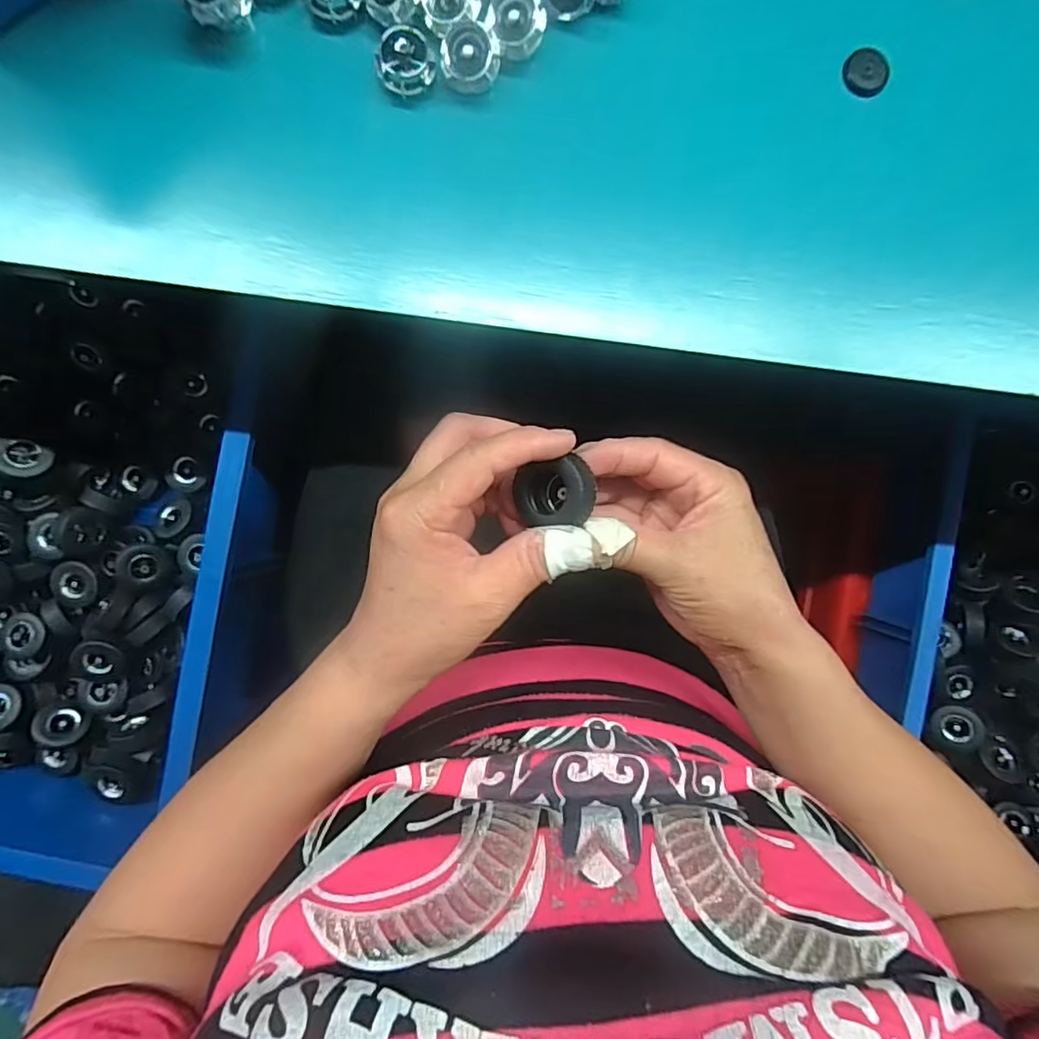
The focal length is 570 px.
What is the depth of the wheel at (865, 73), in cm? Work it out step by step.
Edges: (865, 47), (865, 98)
Actual size ≈ 2.5 cm
Apparent size = 98 − 47 = 51 px
Distance from the camera = focal length × actual size / apparent size = 570 × 2.5 / 51 = 27.9 cm
